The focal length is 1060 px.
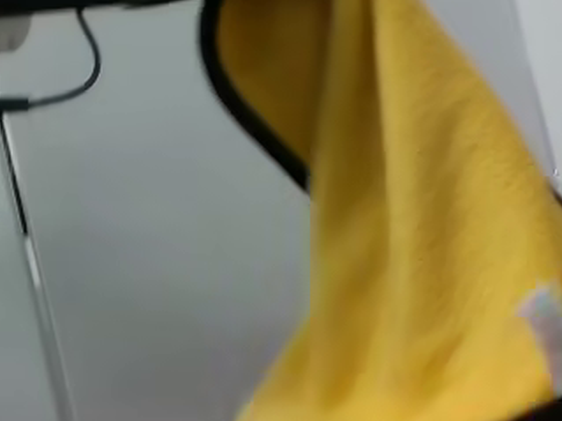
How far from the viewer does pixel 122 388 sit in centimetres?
70.7

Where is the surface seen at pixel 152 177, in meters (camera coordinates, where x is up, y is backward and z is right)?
(0.023, -0.736, -0.089)

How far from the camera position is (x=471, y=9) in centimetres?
82.0

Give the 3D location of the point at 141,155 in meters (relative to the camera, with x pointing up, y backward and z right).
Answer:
(0.038, -0.736, -0.097)

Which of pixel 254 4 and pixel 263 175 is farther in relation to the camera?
pixel 263 175

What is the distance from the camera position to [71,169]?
72.2cm

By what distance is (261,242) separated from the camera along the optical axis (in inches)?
29.51

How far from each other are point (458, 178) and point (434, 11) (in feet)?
1.401

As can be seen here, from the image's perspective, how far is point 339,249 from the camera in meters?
0.440

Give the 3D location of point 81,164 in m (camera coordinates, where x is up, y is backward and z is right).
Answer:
(0.032, -0.725, -0.136)

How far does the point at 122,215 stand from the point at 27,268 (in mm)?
74

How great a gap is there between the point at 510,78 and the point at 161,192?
0.281 meters

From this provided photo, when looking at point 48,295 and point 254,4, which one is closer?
point 254,4

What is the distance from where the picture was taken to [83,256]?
71.5cm

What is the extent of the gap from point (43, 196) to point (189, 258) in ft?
0.356

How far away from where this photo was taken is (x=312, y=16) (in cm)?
44.0

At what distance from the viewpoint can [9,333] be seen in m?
0.694

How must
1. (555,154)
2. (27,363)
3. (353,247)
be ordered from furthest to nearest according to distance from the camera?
(555,154)
(27,363)
(353,247)

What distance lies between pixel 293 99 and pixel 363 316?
0.095 meters

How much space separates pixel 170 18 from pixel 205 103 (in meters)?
0.065

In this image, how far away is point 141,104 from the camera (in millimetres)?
742

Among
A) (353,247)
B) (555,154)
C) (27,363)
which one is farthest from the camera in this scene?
(555,154)
